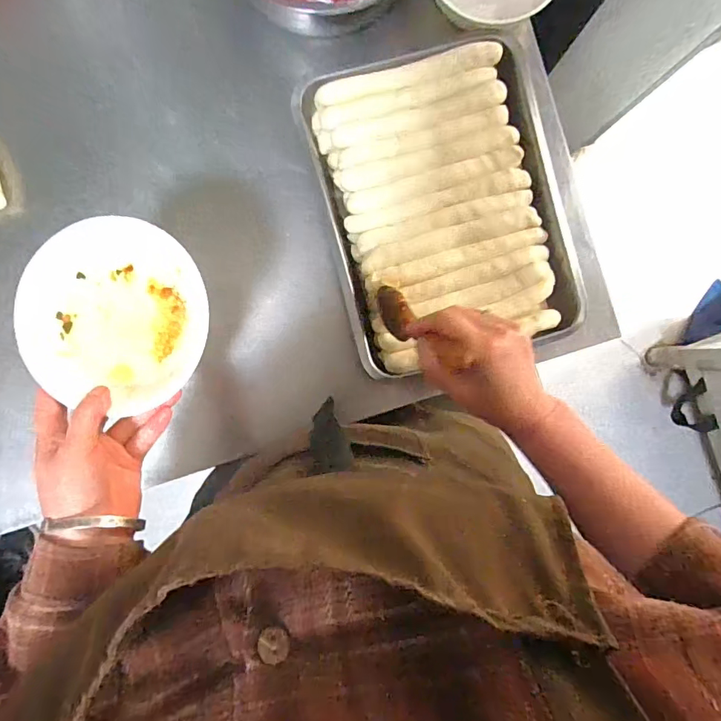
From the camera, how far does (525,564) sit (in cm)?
17.7

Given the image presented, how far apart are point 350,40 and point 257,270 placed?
0.280 metres

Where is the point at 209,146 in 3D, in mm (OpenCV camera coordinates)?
(-243, -345, 747)

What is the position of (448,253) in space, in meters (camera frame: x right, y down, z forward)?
(0.095, -0.116, 0.502)

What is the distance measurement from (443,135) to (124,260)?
0.345m

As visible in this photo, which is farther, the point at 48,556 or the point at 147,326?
the point at 147,326

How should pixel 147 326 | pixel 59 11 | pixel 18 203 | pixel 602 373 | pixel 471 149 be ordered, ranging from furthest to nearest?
pixel 602 373, pixel 59 11, pixel 18 203, pixel 471 149, pixel 147 326

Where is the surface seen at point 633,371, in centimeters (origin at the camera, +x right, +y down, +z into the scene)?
(79.6, 3.1, 135.4)

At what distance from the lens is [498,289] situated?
1.651ft

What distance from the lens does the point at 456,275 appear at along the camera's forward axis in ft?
1.658

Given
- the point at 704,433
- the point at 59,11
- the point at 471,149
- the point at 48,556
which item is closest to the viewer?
the point at 48,556

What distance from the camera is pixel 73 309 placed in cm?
36.4

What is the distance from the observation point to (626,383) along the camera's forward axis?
1.360m

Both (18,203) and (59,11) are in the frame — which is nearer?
(18,203)

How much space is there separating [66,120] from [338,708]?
0.886 metres

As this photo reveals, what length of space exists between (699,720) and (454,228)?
439mm

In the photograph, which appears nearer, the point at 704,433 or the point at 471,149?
the point at 471,149

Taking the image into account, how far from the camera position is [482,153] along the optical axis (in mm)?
501

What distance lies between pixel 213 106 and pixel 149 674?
75.1 cm

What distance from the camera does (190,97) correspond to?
71.7 cm

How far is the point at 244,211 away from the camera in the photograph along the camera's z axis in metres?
0.522

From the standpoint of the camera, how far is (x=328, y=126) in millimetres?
501

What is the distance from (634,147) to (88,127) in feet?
7.173
